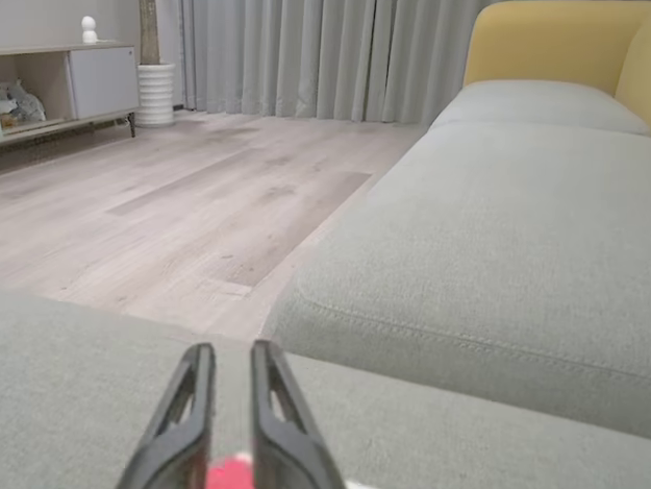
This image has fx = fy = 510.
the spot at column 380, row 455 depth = 254 millimeters
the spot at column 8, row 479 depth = 203 millimeters
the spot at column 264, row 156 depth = 2556 millimeters
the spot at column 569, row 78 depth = 2465 millimeters
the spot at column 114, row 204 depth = 1795 millimeters
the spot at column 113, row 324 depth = 367 millimeters
